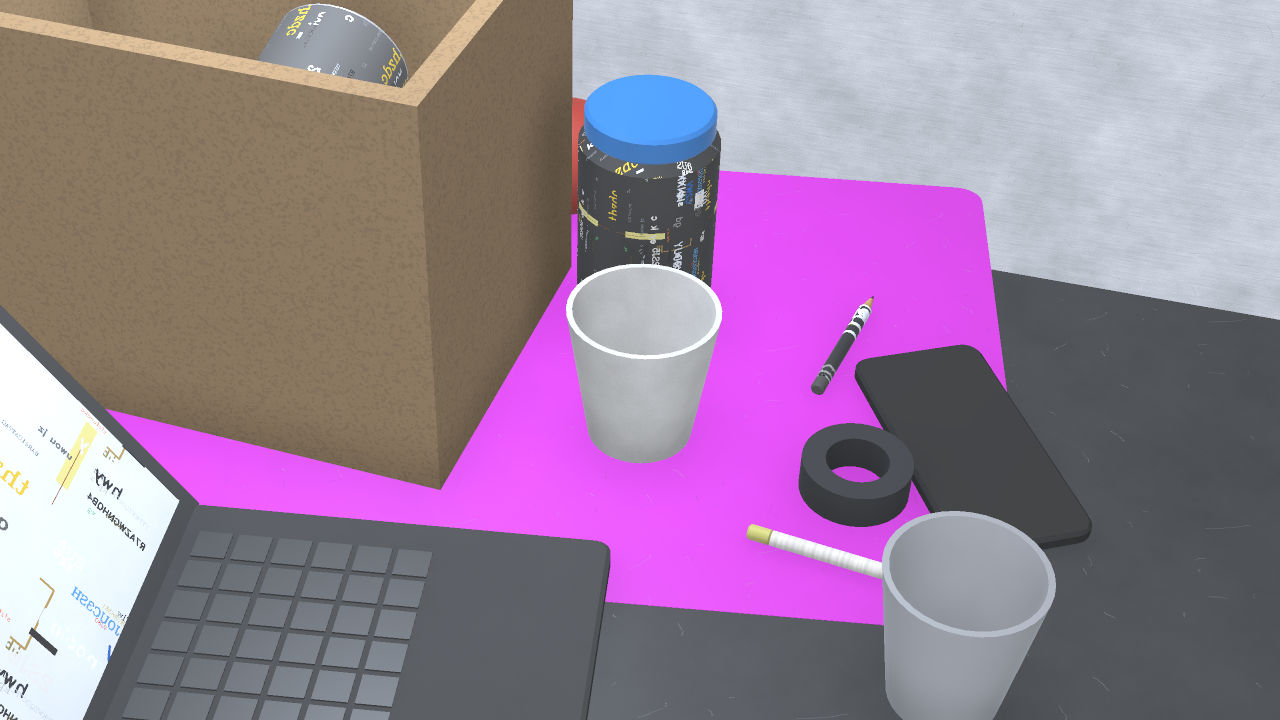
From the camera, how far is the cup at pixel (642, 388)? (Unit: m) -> 0.819
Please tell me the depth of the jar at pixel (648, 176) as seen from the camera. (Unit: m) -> 0.858
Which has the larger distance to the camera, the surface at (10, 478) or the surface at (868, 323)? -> surface at (868, 323)
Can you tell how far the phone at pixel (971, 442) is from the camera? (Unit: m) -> 0.869
